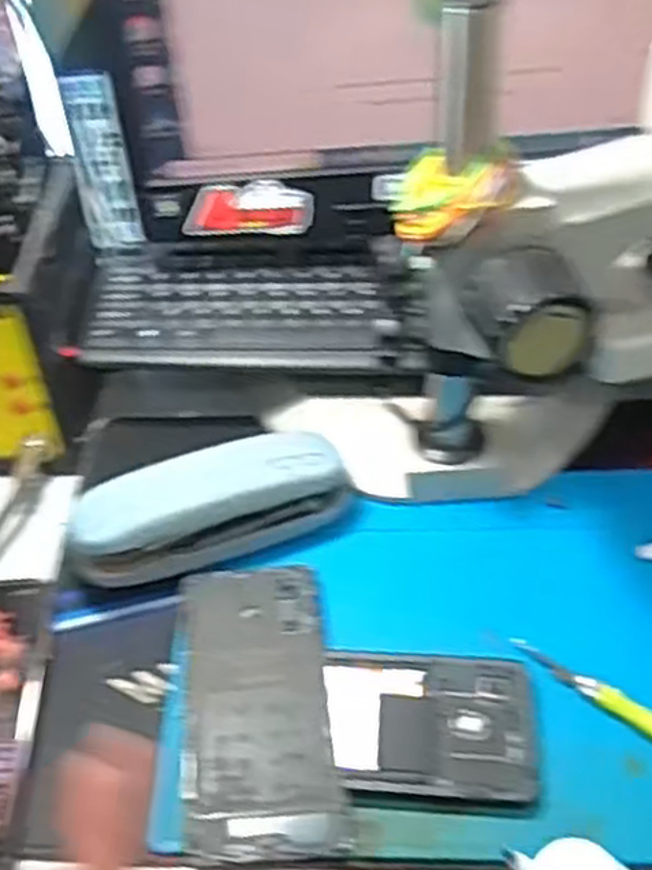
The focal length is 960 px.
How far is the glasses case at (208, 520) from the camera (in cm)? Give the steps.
Edges: (64, 558), (347, 468)
Real size ≈ 16.8 cm
Size in the image = sqrt((347 - 64)^2 + (558 - 468)^2) = 297 px
Depth = focal length * real size / size in the image = 960 * 16.8 / 297 = 54.3 cm
